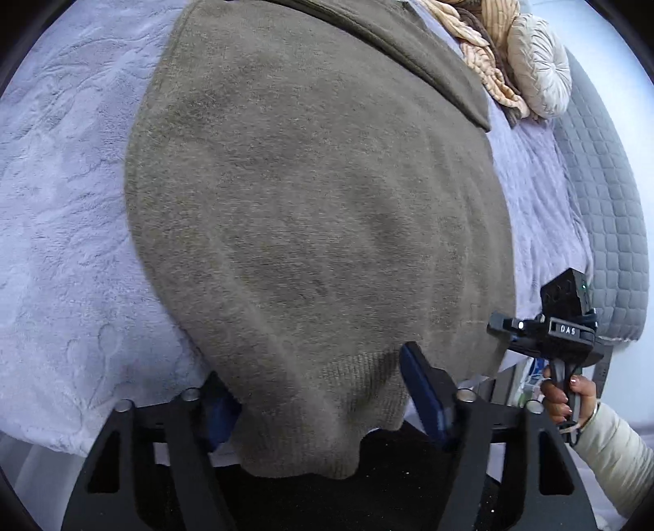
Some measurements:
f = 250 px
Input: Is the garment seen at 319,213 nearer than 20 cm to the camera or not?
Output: yes
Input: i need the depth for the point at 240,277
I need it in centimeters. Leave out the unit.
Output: 10.5
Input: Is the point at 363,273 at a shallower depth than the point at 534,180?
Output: yes
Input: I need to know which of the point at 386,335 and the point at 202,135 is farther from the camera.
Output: point at 386,335
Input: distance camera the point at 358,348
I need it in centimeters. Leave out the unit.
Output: 12.8
